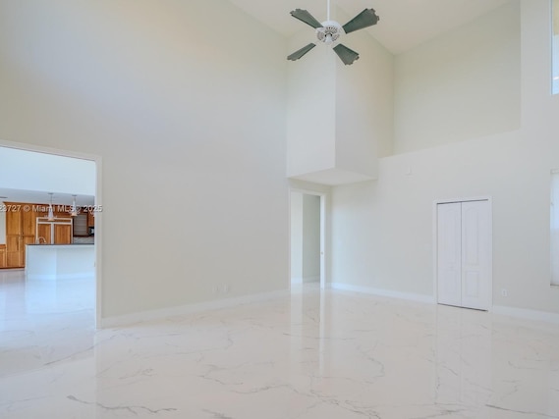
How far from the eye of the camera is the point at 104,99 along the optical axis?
415cm

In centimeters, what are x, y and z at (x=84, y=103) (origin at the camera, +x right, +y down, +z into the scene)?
(-250, -137, 401)

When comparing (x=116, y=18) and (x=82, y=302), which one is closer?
(x=116, y=18)

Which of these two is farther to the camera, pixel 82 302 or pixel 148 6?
pixel 82 302

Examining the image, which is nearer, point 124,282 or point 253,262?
point 124,282

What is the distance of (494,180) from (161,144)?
17.3 ft

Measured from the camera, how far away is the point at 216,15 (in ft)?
17.2

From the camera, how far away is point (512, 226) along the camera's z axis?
4600mm

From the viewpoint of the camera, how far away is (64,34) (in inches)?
152

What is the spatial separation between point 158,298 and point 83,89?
3.00 m

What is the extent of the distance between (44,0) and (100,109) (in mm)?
1305

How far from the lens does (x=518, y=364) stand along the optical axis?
9.33 ft

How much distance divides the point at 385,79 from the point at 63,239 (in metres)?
12.5

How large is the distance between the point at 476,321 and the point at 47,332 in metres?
5.84

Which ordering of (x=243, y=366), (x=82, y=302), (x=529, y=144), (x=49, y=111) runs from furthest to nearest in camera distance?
(x=82, y=302), (x=529, y=144), (x=49, y=111), (x=243, y=366)

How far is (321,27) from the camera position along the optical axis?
10.7 ft

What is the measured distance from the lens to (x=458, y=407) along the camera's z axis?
7.03 feet

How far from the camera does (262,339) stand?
11.9ft

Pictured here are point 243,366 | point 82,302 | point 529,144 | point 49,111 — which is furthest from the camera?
point 82,302

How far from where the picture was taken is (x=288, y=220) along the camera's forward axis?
6.29 m

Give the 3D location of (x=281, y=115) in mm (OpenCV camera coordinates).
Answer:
(51, -1922, 6186)

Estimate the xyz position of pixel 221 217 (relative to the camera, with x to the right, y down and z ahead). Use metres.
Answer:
(-0.99, 0.14, 5.30)

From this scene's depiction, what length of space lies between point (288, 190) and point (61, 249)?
21.1 feet
